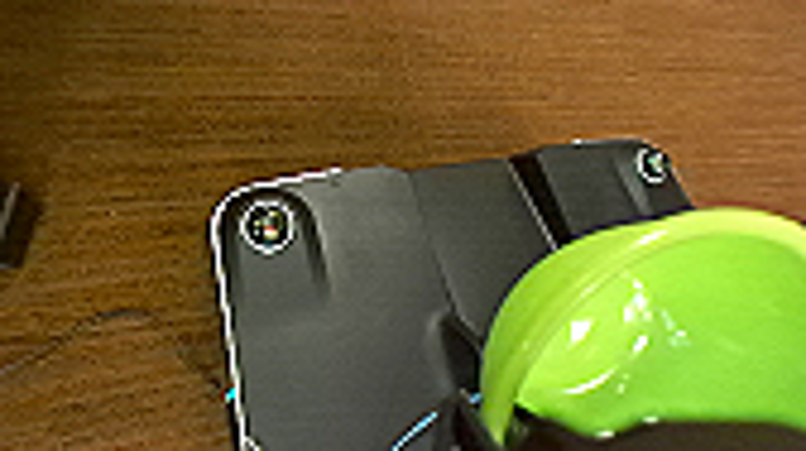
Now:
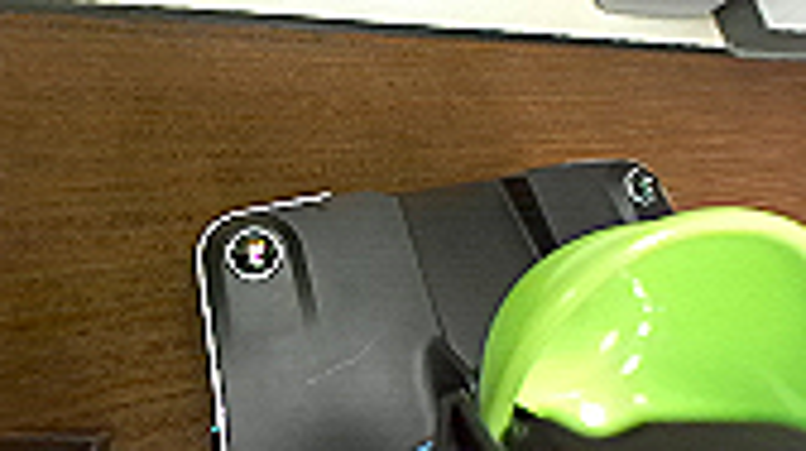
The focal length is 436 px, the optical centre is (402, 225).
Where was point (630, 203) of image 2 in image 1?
[640, 184]
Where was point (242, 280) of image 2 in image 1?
[256, 251]
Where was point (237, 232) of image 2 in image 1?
[251, 204]
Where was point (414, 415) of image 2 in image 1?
[424, 385]
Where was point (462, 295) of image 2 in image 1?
[472, 271]
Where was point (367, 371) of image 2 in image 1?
[379, 343]
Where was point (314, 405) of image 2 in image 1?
[327, 375]
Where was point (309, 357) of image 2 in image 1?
[322, 329]
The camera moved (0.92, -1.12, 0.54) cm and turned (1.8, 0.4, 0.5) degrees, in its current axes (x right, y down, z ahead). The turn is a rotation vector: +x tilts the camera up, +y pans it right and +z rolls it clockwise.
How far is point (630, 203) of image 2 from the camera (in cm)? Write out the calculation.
Same point in image 1: (640, 184)
Lens distortion: small
With the camera's turn undone = (640, 184) rotated by (-1.8, -0.4, -0.5) degrees = (635, 196)
Parallax in y = 196 - 203 = -7 px, too small to triangulate
Depth by eye ≈ 63.5 cm
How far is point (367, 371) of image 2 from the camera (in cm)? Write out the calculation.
Same point in image 1: (379, 343)
Lens distortion: small
With the camera's turn undone = (379, 343) rotated by (-1.8, -0.4, -0.5) degrees = (377, 358)
Parallax in y = 358 - 371 = -13 px
Pixels from centre = 358 - 225 = 133 px
Depth = (focal length × move down - pixels from centre × move ahead) / parallax = (436 × (-1.12) - 133 × 0.54) / (-13) = (-488.32 - 71.82) / (-13) = -560.14 / (-13) = 43.1 cm
